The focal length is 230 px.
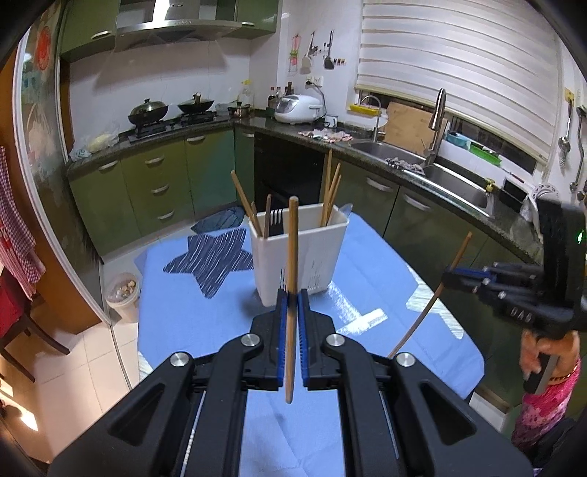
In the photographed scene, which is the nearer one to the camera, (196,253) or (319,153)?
(196,253)

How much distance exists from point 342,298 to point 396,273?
16.1cm

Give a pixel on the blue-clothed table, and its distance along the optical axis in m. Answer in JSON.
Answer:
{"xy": [183, 316], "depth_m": 0.358}

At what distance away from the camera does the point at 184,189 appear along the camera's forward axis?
5.066 ft

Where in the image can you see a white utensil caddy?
(303, 253)

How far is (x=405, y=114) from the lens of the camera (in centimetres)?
109.6

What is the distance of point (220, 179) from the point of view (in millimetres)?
1725

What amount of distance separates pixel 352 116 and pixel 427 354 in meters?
1.528

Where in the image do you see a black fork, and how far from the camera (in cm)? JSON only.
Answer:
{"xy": [276, 220], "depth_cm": 35.2}

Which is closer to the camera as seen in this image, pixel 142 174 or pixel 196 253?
pixel 196 253

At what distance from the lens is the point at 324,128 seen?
52.85 inches

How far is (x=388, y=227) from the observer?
3.015ft

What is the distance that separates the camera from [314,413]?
0.247 m

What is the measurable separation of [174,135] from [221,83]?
915 millimetres

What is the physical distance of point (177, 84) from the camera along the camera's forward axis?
142.3 cm

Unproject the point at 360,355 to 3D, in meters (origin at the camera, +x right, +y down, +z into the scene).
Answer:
(0.023, 0.037, 0.064)

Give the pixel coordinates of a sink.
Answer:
(422, 165)

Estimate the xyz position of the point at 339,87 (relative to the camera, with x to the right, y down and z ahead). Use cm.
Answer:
(34.9, -111.7, 134.3)

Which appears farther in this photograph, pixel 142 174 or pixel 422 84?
pixel 142 174

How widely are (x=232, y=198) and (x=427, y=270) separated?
1.621 meters

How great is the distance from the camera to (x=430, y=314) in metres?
0.384
